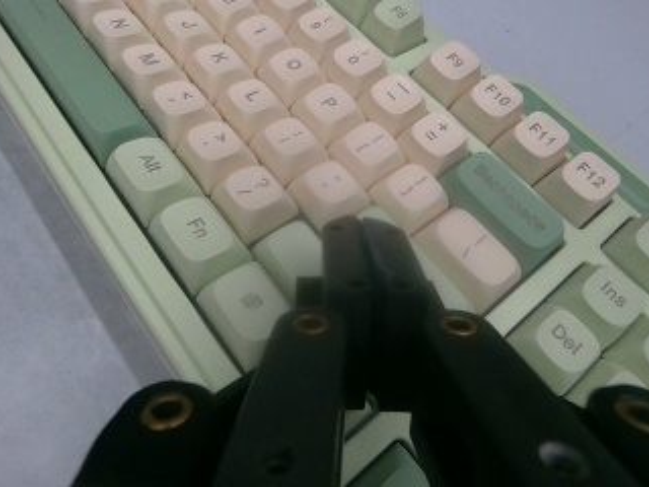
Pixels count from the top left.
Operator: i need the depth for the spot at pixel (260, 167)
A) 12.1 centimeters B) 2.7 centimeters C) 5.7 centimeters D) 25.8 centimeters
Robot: A) 12.1 centimeters
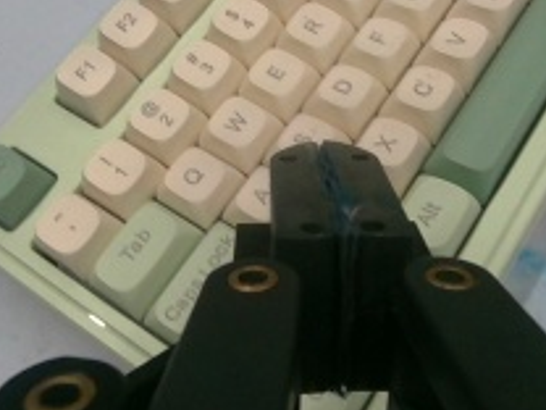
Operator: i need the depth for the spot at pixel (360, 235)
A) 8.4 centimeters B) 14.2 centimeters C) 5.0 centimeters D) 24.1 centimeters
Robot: A) 8.4 centimeters
